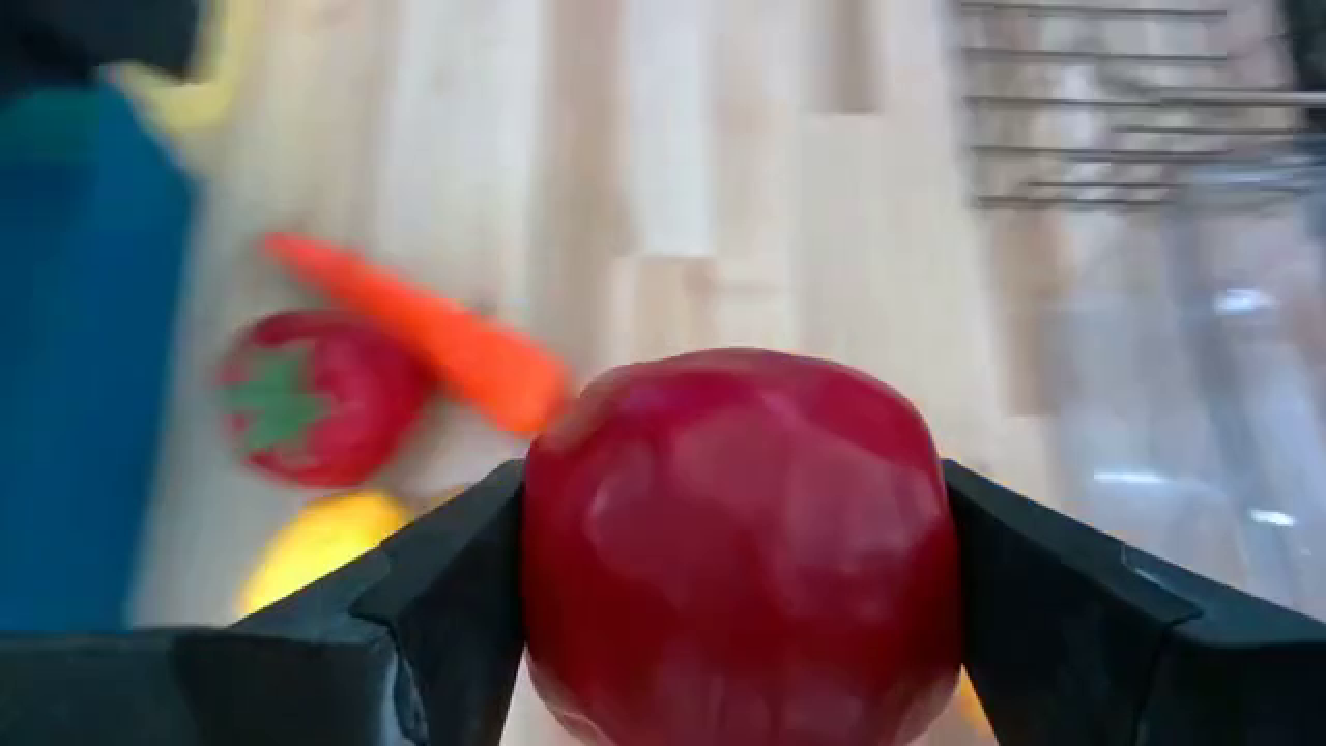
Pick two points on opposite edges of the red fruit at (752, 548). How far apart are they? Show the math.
Physical size ≈ 5.6 cm
Endpoints: (523, 548), (956, 548)
Size in the image = 956 − 523 = 433 px
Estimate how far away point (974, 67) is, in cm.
34.4
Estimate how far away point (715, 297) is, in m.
0.306
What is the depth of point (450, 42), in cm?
32.3
